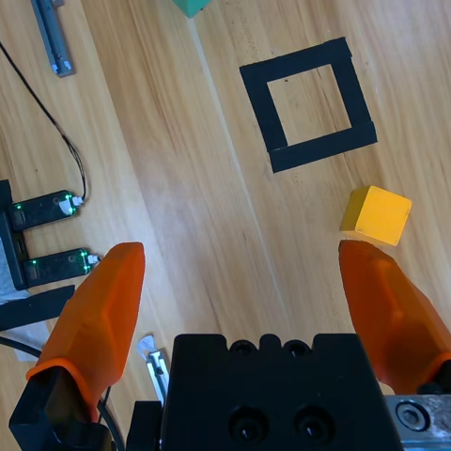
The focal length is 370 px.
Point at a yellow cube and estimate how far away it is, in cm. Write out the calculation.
Position in the image: (378, 214)
Opposite edges: (347, 205), (404, 225)
Size in the image = sqrt((404 - 347)**2 + (225 - 205)**2) = 60 px
Real size ~ 5.0 cm
Distance = focal length * real size / size in the image = 370 * 5.0 / 60 = 30.8 cm
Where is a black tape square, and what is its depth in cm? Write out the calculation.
Position in the image: (265, 113)
Opposite edges: (293, 51), (325, 158)
Size in the image = sqrt((325 - 293)**2 + (158 - 51)**2) = 112 px
Real size ~ 10.2 cm
Distance = focal length * real size / size in the image = 370 * 10.2 / 112 = 33.7 cm
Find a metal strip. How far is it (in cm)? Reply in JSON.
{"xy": [54, 38], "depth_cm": 31.4}
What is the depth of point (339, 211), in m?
0.339
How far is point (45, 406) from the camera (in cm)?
7.5
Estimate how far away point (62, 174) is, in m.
0.327
